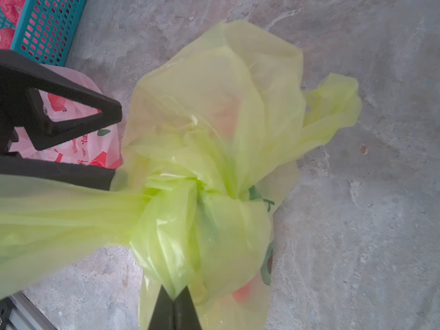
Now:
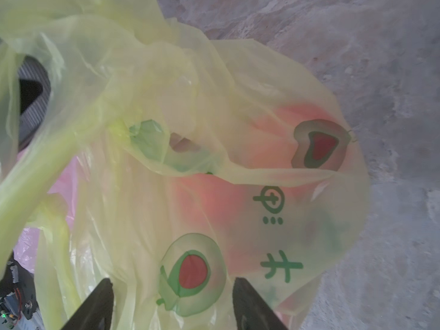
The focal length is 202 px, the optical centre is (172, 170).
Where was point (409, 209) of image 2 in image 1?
[339, 196]
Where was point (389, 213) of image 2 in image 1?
[326, 200]
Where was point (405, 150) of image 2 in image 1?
[334, 152]
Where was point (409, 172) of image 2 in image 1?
[337, 168]
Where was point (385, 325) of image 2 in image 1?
[329, 291]
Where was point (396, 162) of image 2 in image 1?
[328, 161]
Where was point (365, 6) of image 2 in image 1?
[301, 49]
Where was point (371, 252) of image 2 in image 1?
[316, 232]
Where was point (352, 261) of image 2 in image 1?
[303, 241]
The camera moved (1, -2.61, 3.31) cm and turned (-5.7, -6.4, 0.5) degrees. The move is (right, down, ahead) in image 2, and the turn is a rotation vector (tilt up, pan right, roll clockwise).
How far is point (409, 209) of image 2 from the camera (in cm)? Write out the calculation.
Same point in image 1: (339, 196)
Lens distortion: small
With the camera's turn undone = (339, 196) rotated by (5.7, 6.4, -0.5) degrees = (380, 176)
Parallax in y = 176 − 209 = -33 px
Pixels from centre = 176 − 170 = 6 px
Depth = (focal length × move down − pixels from centre × move ahead) / parallax = (202 × (-2.61) − 6 × 3.31) / (-33) = (-527.22 − 19.86) / (-33) = -547.08 / (-33) = 16.6 cm
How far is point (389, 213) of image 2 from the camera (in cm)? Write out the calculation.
Same point in image 1: (326, 200)
Lens distortion: small
With the camera's turn undone = (326, 200) rotated by (5.7, 6.4, -0.5) degrees = (363, 180)
Parallax in y = 180 − 213 = -33 px
Pixels from centre = 180 − 170 = 10 px
Depth = (focal length × move down − pixels from centre × move ahead) / parallax = (202 × (-2.61) − 10 × 3.31) / (-33) = (-527.22 − 33.1) / (-33) = -560.32 / (-33) = 17.0 cm
